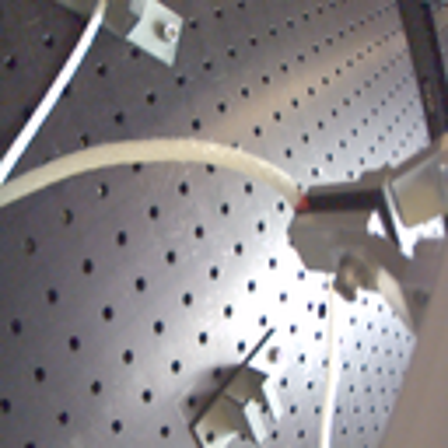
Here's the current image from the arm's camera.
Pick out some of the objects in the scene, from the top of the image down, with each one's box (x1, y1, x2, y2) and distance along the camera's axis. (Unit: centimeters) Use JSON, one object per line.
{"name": "white cable", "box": [0, 0, 108, 186], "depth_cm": 18.9}
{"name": "metal bracket", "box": [56, 0, 182, 66], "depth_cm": 22.1}
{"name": "metal bracket", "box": [192, 329, 284, 448], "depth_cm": 24.6}

